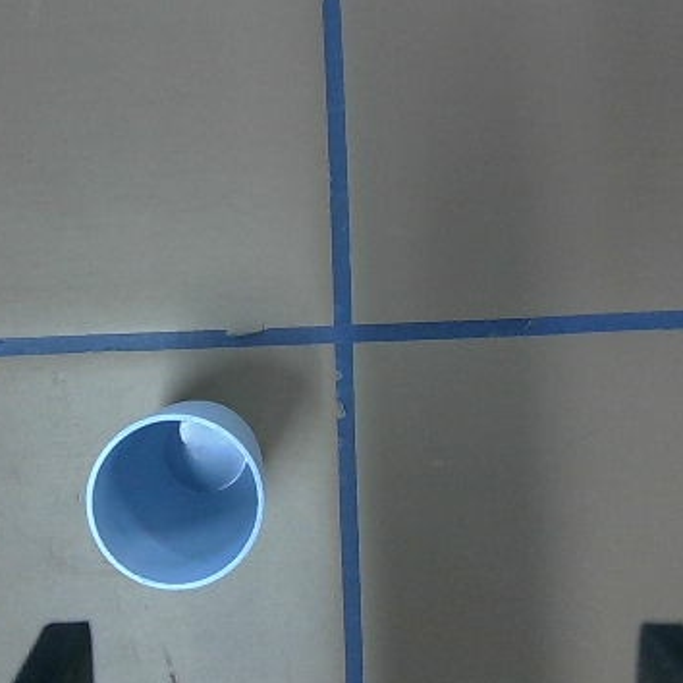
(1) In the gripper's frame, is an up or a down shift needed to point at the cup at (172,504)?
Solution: Down.
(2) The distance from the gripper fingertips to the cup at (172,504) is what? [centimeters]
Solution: 32.1 centimeters.
